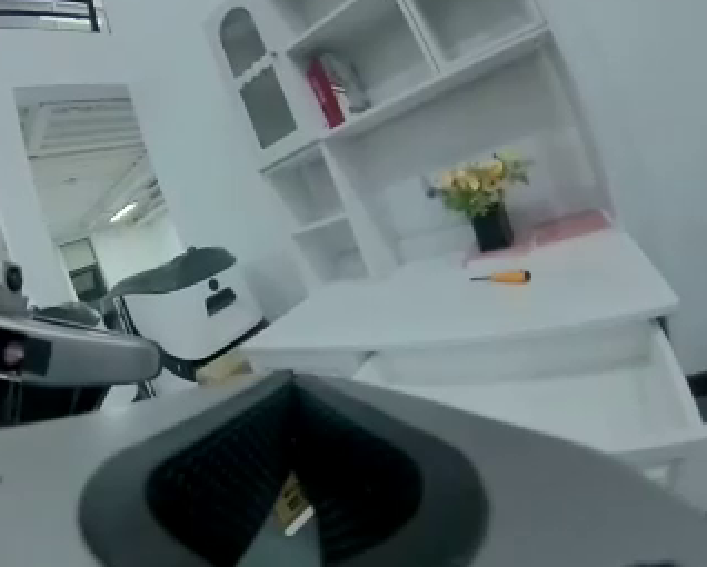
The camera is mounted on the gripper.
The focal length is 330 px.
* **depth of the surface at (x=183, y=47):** 53 in
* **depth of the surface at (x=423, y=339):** 27 in
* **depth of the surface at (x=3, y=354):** 5 in
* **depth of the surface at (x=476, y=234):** 38 in
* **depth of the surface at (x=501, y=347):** 25 in
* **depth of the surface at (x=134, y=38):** 59 in
